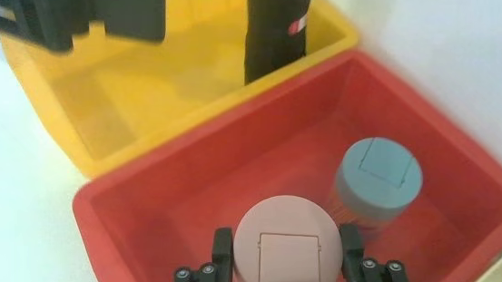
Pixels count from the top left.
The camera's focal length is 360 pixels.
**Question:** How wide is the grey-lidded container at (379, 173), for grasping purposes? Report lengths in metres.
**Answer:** 0.048 m

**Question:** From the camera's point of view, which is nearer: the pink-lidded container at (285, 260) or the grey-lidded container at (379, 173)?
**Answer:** The pink-lidded container

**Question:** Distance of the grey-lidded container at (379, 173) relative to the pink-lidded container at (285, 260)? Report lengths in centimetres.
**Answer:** 8.9 cm

